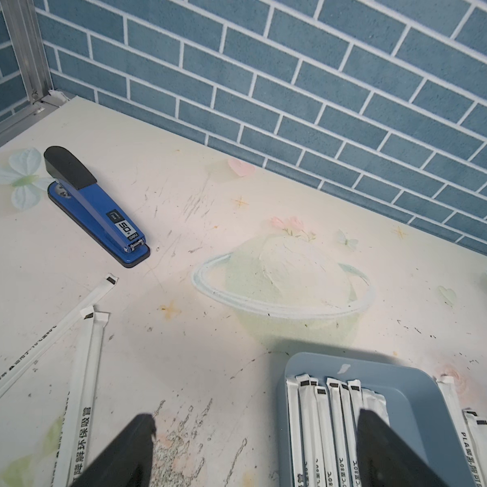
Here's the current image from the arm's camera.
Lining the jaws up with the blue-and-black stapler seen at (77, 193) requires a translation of 19.8 centimetres left and 1.2 centimetres up.
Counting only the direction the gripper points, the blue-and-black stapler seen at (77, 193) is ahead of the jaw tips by 24.4 centimetres.
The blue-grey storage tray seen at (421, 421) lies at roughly 30.6 centimetres from the camera.
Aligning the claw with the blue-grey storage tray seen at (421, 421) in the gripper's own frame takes 18.8 centimetres right and 20.1 centimetres down.
